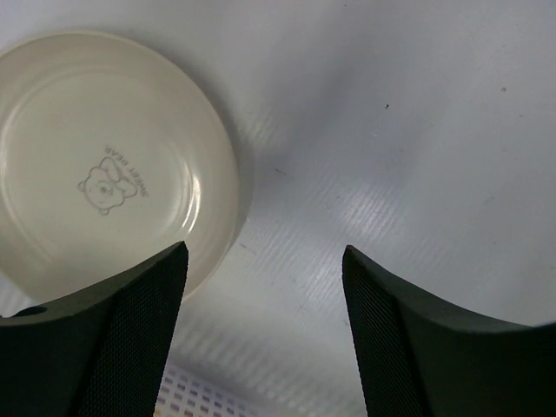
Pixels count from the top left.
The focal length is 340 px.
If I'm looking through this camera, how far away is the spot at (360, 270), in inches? 4.6
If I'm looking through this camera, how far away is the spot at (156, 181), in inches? 9.8
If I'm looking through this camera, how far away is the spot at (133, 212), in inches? 10.1
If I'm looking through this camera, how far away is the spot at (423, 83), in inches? 9.0
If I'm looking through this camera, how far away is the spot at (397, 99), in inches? 9.1
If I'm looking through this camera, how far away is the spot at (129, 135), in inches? 9.5
